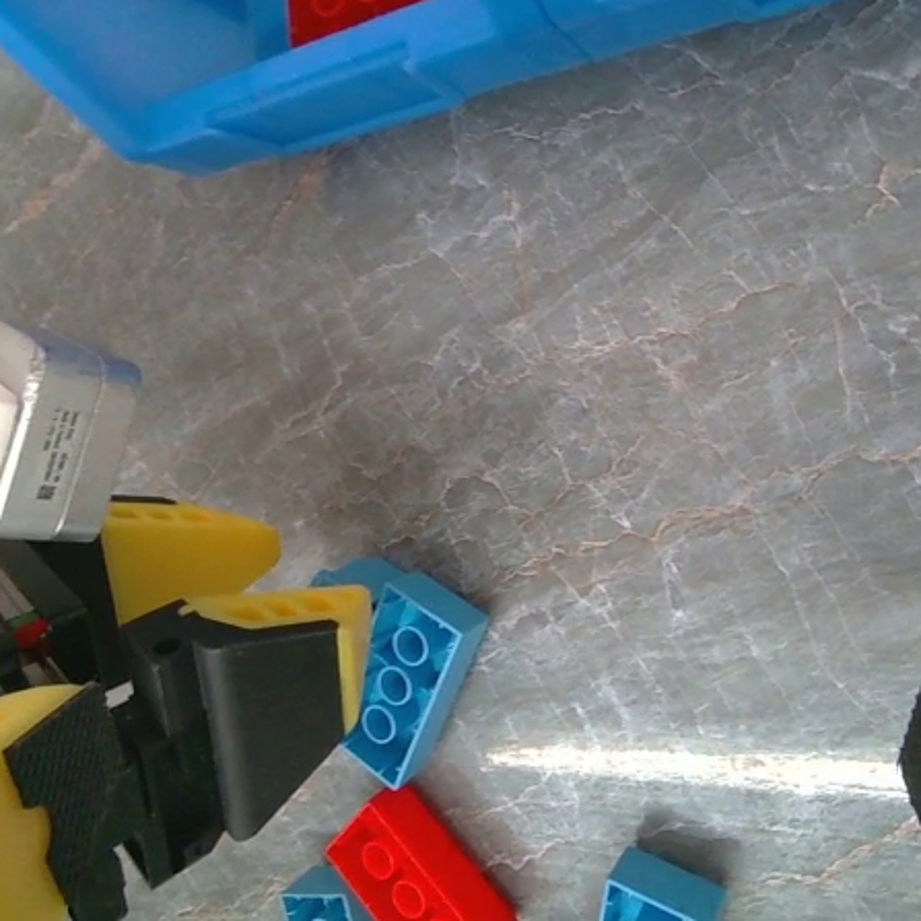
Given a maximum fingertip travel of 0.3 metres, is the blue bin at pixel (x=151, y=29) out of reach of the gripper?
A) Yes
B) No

B)

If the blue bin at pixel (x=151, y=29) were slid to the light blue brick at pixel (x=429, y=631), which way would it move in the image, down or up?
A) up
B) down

B)

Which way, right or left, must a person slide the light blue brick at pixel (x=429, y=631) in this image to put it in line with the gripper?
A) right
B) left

A)

